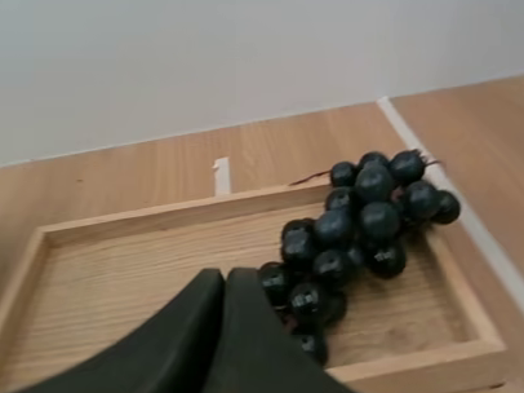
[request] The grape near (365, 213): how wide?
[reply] ~2.0 centimetres
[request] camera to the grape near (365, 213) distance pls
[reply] ~25.9 centimetres
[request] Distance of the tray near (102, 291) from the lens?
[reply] ~30.9 centimetres
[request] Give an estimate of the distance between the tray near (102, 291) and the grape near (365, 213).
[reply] ~17.2 centimetres
